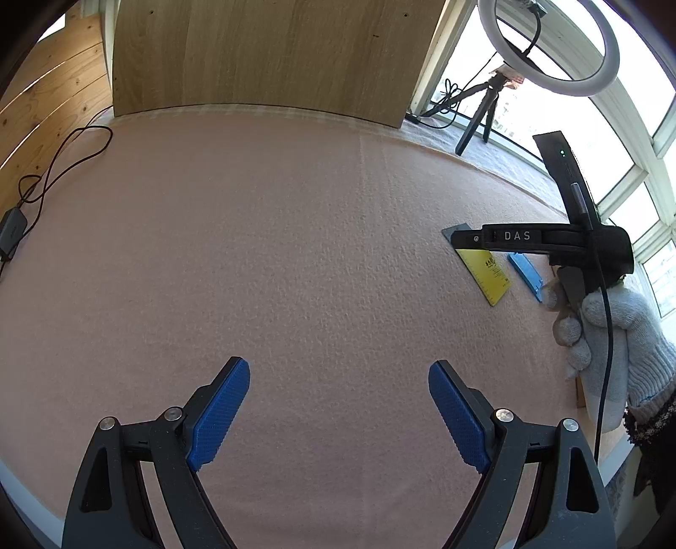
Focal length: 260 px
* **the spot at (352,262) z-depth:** 21.9 centimetres.
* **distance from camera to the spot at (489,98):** 31.6 centimetres.
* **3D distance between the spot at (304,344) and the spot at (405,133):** 38.4 centimetres.
